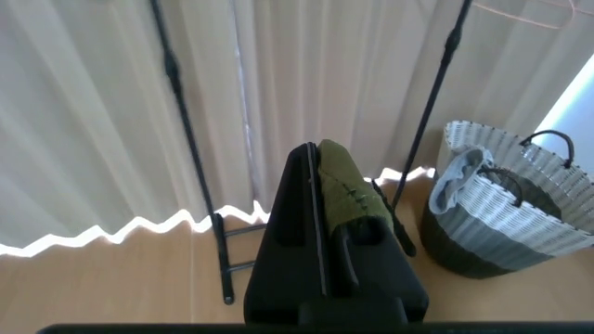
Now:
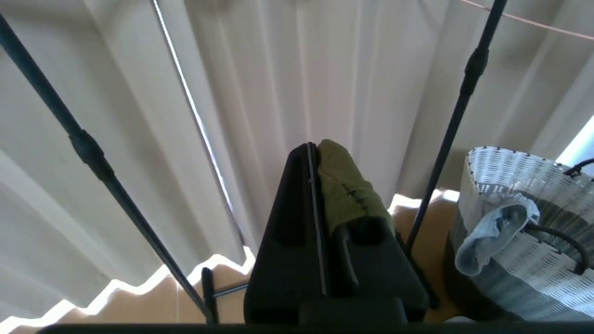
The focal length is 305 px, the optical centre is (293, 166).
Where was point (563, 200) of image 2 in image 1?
[518, 168]
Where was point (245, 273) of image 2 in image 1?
[252, 221]
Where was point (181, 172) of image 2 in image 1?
[214, 117]
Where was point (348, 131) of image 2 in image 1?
[351, 95]
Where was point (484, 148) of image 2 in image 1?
[460, 122]
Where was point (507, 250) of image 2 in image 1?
[469, 194]
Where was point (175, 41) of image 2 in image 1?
[235, 1]
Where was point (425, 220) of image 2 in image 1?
[407, 187]
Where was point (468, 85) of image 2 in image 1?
[446, 57]
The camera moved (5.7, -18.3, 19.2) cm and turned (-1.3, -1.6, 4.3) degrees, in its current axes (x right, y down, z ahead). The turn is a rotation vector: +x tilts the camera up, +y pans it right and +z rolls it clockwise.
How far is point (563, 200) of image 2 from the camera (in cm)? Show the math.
In image 1: (518, 168)
Lens distortion: small
Corrected for the turn = (518, 168) rotated by (1.3, 1.6, -4.3) degrees = (531, 143)
Parallax in y = 143 − 200 = -57 px
Pixels from centre = 143 − 166 = -23 px
Depth = (focal length × move down − pixels from centre × move ahead) ÷ parallax = (305 × (-18.3) − (-23) × 19.2) ÷ (-57) = (-5581.5 − (-441.6)) ÷ (-57) = -5139.9 ÷ (-57) = 90.2 cm
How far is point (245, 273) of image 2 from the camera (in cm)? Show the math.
In image 1: (252, 221)
Lens distortion: small
Corrected for the turn = (252, 221) rotated by (1.3, 1.6, -4.3) degrees = (265, 216)
Parallax in y = 216 − 273 = -57 px
Pixels from centre = 216 − 166 = 50 px
Depth = (focal length × move down − pixels from centre × move ahead) ÷ parallax = (305 × (-18.3) − 50 × 19.2) ÷ (-57) = (-5581.5 − 960) ÷ (-57) = -6541.5 ÷ (-57) = 114.8 cm
